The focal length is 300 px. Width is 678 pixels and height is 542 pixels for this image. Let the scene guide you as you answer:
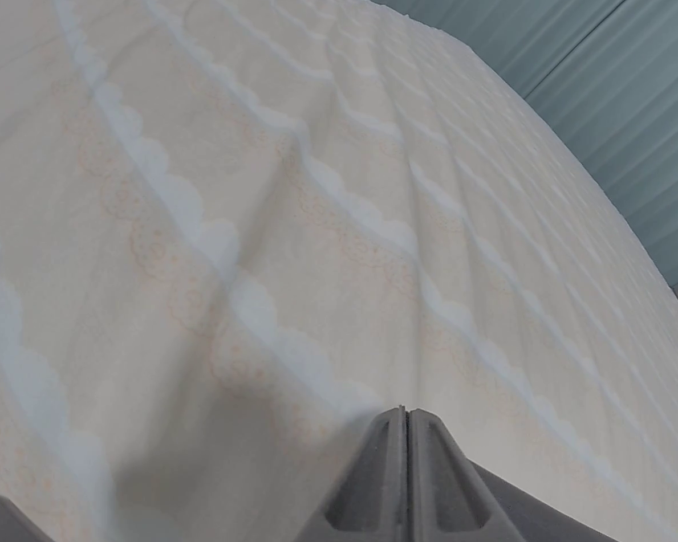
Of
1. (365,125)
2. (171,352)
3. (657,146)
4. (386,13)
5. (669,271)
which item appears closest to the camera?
(171,352)

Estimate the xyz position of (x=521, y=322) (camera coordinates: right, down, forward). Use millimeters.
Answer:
(123, 36, 176)

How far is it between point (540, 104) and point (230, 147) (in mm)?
1493

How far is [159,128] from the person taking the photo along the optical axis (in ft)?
0.43

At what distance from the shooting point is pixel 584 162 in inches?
40.61

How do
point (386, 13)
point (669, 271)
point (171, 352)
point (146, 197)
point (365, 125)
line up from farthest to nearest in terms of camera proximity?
1. point (669, 271)
2. point (386, 13)
3. point (365, 125)
4. point (146, 197)
5. point (171, 352)

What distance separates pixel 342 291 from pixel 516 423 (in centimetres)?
11.9

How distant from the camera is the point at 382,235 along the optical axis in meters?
0.15

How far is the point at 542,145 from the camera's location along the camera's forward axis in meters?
0.54

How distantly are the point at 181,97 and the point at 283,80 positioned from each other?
8.2cm

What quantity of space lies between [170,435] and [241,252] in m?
0.07

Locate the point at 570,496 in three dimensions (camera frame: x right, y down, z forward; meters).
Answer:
(0.130, 0.141, 0.116)

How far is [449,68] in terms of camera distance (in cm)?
48.7

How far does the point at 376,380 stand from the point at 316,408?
0.089 feet

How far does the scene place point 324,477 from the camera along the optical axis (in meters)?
0.09

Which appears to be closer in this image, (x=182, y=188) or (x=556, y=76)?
(x=182, y=188)

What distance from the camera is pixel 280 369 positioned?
10.4 cm

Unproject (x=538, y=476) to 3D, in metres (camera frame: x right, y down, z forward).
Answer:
(0.102, 0.115, 0.118)

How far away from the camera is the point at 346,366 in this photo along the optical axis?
11.4 centimetres

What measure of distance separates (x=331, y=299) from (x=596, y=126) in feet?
5.04

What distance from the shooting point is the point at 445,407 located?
12.0cm

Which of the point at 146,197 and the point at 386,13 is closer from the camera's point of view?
the point at 146,197

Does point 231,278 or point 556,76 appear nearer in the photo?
point 231,278
